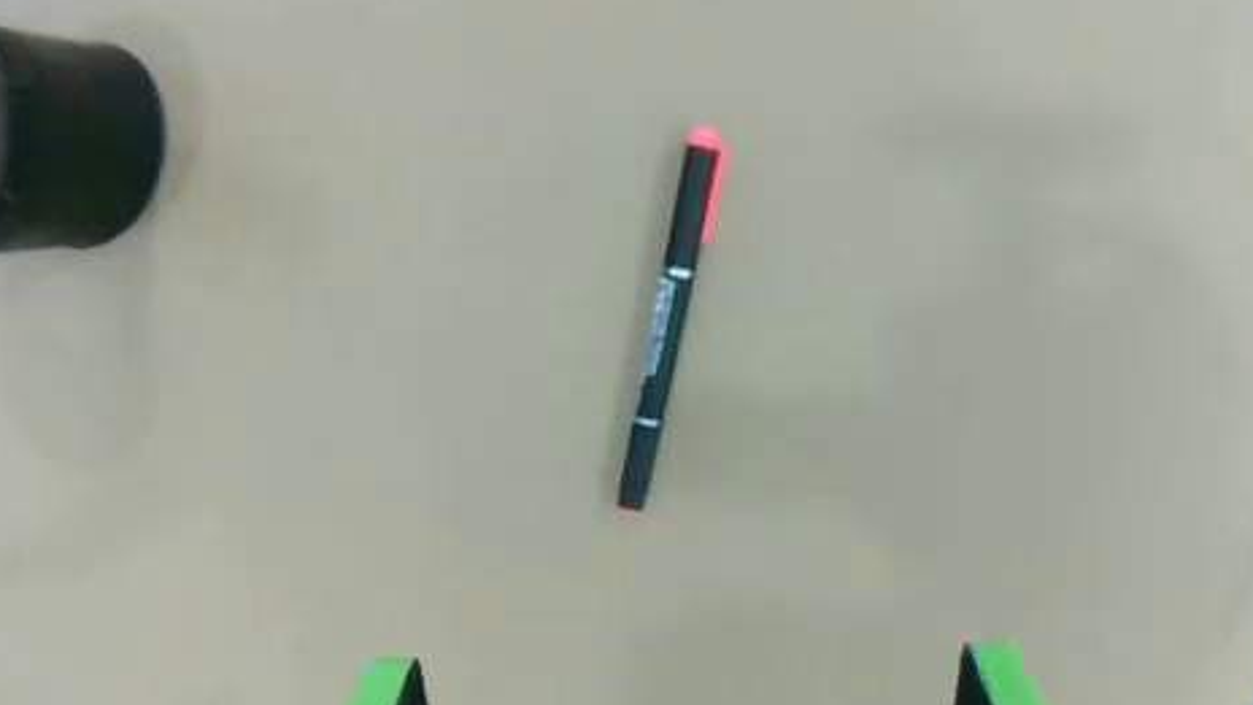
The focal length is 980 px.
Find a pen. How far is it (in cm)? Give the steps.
Location: (706, 155)
Endpoints: (630, 515), (711, 131)
Apparent span = sqrt((711 - 630)^2 + (515 - 131)^2) = 392 px
Real span ≈ 13.3 cm
Distance from the camera = focal length * real span / apparent span = 980 * 13.3 / 392 = 33.2 cm
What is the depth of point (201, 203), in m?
0.334
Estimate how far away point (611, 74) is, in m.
0.321
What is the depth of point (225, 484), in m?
0.353
